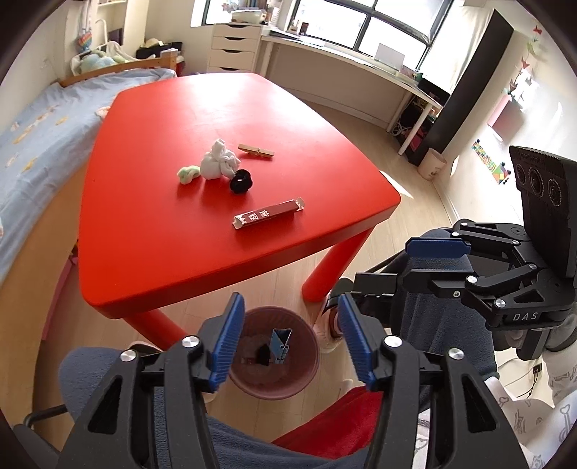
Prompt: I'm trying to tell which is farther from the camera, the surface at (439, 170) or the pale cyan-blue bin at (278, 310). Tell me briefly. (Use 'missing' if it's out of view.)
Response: missing

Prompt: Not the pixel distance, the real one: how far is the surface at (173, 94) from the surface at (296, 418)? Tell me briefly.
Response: Going straight from the surface at (173, 94) to the surface at (296, 418) covers 981 mm.

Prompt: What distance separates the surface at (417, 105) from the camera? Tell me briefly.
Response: The surface at (417, 105) is at a depth of 1548 mm.

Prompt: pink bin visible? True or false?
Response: true

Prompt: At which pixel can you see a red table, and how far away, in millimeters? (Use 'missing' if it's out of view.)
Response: (151, 231), 218 mm

